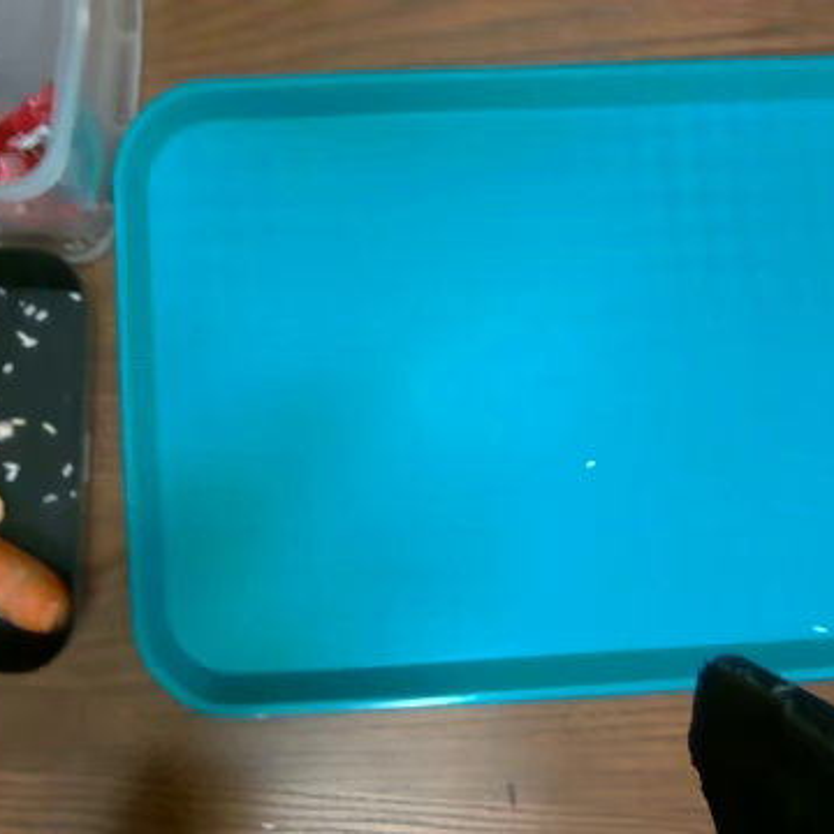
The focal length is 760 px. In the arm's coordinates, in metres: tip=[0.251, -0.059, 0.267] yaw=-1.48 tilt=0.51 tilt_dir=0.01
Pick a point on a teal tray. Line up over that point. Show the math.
Teal tray: at (554, 441)
Going straight down, the gripper lands at: (312, 516)
Gap right in the image ≈ 0.119 m
Gap up in the image ≈ 0.037 m
Image right, in the arm's axes = (cos(yaw), sin(yaw)) = (cos(-1.48), sin(-1.48)) = (0.091, -0.996)
Image up, in the arm's axes = (-sin(yaw), cos(yaw)) = (0.996, 0.091)
Move = gap right × image right + gap up × image up = 0.119 × (0.091, -0.996) + 0.037 × (0.996, 0.091) = (0.048, -0.115) m
New position = tip + move = (0.251, -0.059) + (0.048, -0.115) = (0.299, -0.174) m
Distance to move = √(0.048² + (-0.115)²) = 0.125 m
Already lined up (within 0.02 m)? 0.125 ≥ 0.02, so no
